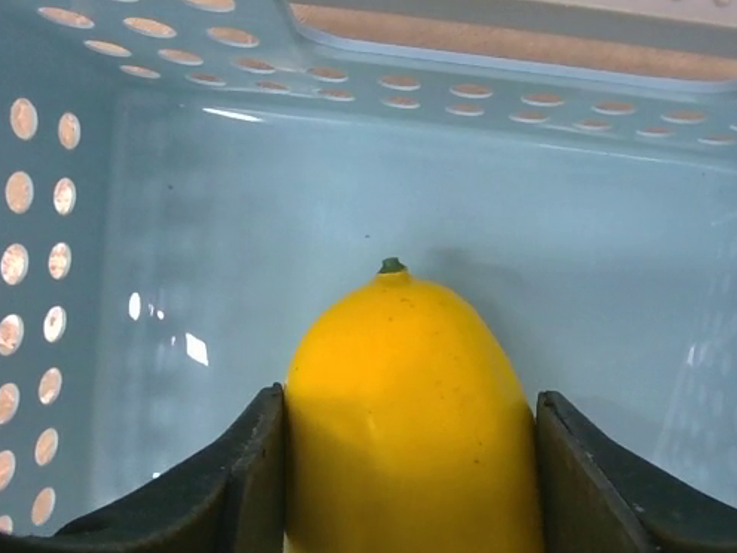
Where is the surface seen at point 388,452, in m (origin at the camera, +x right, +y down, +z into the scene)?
(0.004, 0.031, 0.113)

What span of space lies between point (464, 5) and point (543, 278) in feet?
0.305

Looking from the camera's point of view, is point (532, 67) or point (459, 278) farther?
point (459, 278)

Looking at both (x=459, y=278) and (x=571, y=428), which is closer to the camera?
(x=571, y=428)

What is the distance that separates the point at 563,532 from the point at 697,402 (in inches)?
4.68

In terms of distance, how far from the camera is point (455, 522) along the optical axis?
0.359 ft

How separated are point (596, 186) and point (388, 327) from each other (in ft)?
0.252

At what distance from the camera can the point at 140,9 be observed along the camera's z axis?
0.109 meters

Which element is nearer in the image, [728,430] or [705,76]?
[705,76]

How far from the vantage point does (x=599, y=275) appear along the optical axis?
0.167m

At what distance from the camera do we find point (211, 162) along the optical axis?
6.79 inches

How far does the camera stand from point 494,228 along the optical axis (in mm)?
168

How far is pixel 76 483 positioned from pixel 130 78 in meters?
0.103

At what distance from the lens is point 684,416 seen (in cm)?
16.8

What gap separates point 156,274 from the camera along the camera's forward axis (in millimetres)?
175

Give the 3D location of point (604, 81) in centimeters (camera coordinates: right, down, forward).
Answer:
(4.4, -3.6, 11.7)

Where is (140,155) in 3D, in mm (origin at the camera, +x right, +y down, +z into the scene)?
(-59, -31, 174)

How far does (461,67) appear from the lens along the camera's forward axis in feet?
0.394

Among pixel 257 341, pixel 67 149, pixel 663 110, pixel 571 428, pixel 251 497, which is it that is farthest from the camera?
pixel 257 341

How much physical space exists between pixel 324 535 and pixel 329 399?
0.98 inches

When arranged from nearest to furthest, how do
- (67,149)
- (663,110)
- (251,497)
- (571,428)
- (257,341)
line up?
(251,497) < (571,428) < (663,110) < (67,149) < (257,341)

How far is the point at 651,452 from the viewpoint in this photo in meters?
0.169

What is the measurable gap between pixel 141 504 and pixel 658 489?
65 millimetres
